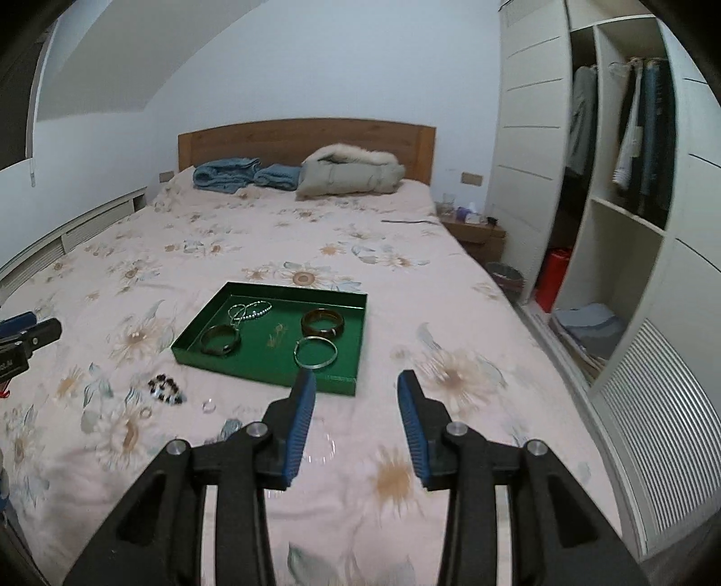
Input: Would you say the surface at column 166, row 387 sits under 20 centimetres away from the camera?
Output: no
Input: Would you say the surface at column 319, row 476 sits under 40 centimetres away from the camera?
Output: yes
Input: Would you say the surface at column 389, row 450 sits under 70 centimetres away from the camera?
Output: yes
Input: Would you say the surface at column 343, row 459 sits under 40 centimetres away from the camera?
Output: yes
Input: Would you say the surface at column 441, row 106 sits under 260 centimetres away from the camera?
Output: yes
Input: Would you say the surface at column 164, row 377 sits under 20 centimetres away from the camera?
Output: no
